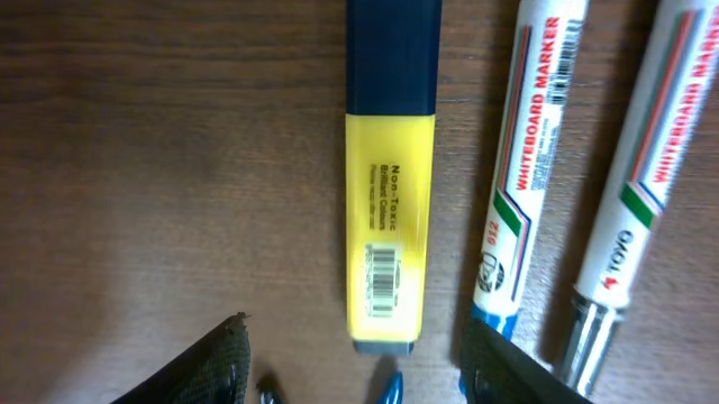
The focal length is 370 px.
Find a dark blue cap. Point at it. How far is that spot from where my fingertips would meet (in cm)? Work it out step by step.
Where the fingertips would meet: at (355, 334), depth ≈ 9.5 cm
Dark blue cap: at (393, 26), depth ≈ 9.2 cm
Ahead = object depth - fingertip depth = 9.2 - 9.5 = -0.3 cm
Right of the fingertips ≈ 1.0 cm
Down from the fingertips ≈ -7.9 cm
Straight-line distance = sqrt(ahead^2 + right^2 + down^2) = sqrt((-0.3)^2 + 1.0^2 + (-7.9)^2) = 8.0 cm
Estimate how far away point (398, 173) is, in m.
0.104
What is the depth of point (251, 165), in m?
0.124
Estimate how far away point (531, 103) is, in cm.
9.8
